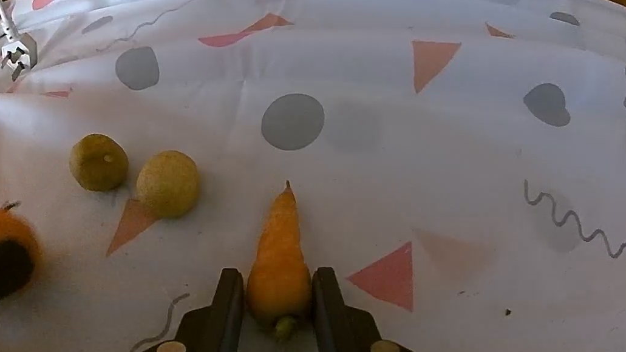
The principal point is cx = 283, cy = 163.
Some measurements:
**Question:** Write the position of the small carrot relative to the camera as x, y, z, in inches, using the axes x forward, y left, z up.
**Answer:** [4.7, 0.0, -1.0]

